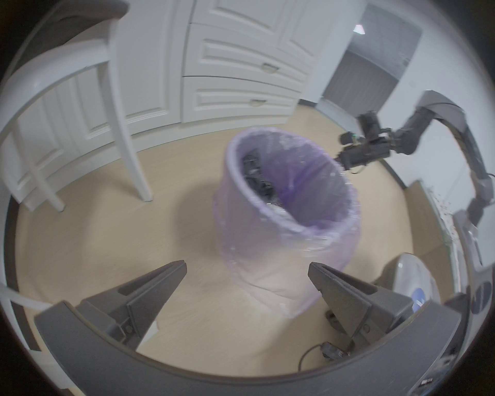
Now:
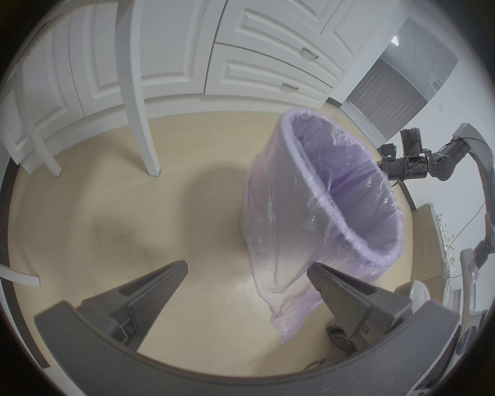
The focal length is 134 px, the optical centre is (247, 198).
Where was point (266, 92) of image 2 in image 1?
[236, 110]
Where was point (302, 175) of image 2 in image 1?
[234, 182]
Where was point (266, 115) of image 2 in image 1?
[241, 130]
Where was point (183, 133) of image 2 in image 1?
[168, 161]
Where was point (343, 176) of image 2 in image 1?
[303, 173]
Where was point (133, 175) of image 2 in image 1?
[130, 203]
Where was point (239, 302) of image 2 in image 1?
[233, 298]
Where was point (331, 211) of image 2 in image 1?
[254, 202]
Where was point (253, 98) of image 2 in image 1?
[225, 118]
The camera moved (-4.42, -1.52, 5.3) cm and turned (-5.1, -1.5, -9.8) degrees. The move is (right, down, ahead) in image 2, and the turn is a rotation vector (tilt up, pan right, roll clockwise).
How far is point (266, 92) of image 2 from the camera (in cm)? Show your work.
Match in image 1: (236, 110)
Lens distortion: too large to triangulate
Depth ≈ 49.2 cm
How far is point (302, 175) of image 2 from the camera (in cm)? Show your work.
Match in image 1: (234, 182)
Lens distortion: small
Corrected for the turn = (234, 182) rotated by (5.1, 1.5, 9.8) degrees = (241, 168)
Parallax in x = 241 − 302 = -61 px
Pixels from centre = 241 − 247 = -6 px
Depth = (focal length × move right − pixels from centre × move ahead) ÷ parallax = (134 × (-4.42) − (-6) × 5.3) ÷ (-61) = (-592.28 − (-31.8)) ÷ (-61) = -560.48 ÷ (-61) = 9.2 cm
